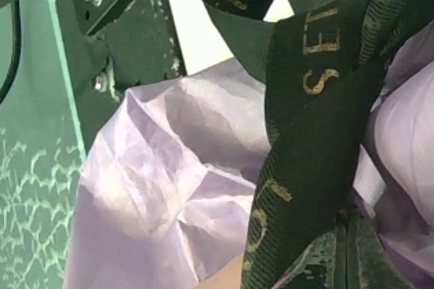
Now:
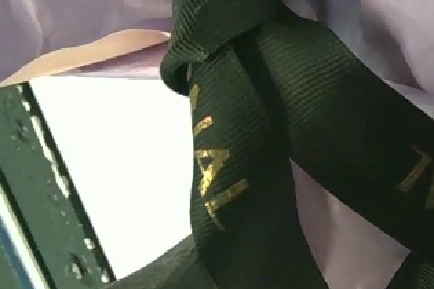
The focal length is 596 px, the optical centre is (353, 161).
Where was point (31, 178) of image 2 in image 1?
hidden
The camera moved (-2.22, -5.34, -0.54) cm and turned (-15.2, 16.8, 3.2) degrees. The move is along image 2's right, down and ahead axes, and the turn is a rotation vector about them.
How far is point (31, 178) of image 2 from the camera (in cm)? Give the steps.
In image 1: hidden, so can't triangulate
Depth: about 27.9 cm
